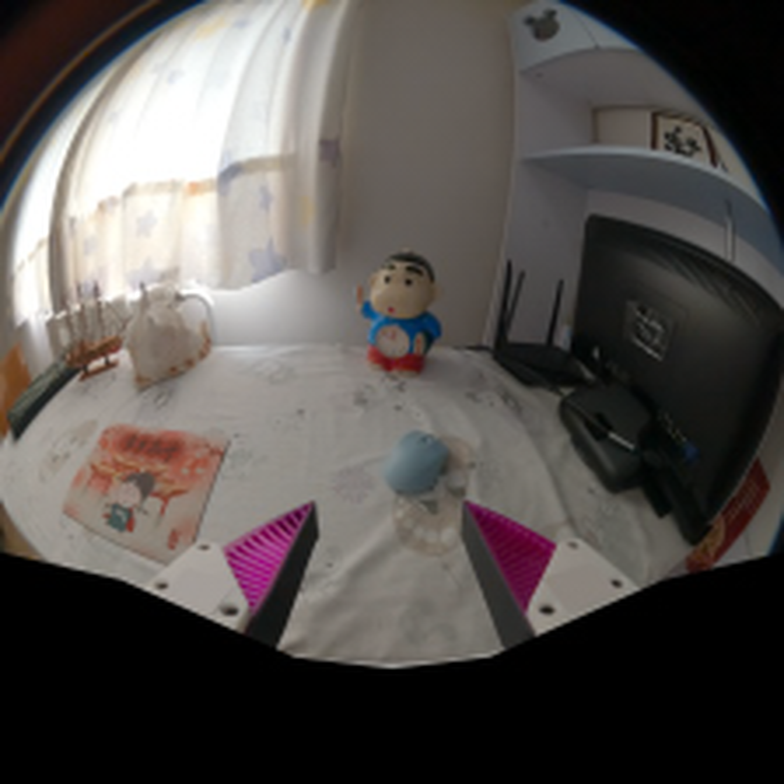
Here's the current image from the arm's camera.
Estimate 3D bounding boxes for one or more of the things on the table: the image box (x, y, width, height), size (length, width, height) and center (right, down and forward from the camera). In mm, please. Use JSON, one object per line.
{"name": "blue computer mouse", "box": [385, 430, 63, 64], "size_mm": [70, 52, 39], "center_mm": [29, 87, 356]}

